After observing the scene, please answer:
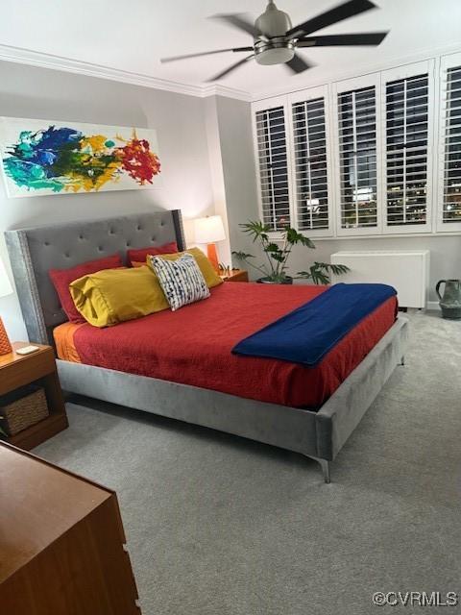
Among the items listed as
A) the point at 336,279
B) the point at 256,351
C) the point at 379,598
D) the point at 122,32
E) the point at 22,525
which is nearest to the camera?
the point at 22,525

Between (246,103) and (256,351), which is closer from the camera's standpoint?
(256,351)

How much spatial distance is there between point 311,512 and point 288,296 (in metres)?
1.71

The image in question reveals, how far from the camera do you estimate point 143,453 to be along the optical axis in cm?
254

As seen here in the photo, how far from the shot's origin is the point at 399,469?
2.17 metres

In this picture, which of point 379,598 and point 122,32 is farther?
point 122,32

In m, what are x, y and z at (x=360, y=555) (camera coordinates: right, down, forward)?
(0.51, 0.97, 1.68)

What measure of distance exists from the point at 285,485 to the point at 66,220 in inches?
102

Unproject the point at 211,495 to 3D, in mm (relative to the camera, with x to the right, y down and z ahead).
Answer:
(-92, 920, 2109)

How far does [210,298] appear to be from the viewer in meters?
3.50

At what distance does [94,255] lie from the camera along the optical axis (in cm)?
351

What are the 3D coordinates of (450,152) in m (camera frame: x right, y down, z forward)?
(2.16, -1.52, 4.23)

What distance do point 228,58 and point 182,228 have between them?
5.10 feet

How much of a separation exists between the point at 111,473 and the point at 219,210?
3.39 meters

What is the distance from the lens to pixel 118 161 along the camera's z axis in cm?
379

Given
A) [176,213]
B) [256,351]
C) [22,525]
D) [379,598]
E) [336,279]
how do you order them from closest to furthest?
[22,525] < [379,598] < [256,351] < [176,213] < [336,279]

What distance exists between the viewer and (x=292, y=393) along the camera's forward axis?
213 cm

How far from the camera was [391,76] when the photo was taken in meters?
4.35

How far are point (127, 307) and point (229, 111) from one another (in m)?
3.01

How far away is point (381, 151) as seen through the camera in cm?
456

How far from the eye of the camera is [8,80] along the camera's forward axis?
305 cm

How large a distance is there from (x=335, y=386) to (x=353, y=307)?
2.43 feet

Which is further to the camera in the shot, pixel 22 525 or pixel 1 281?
pixel 1 281
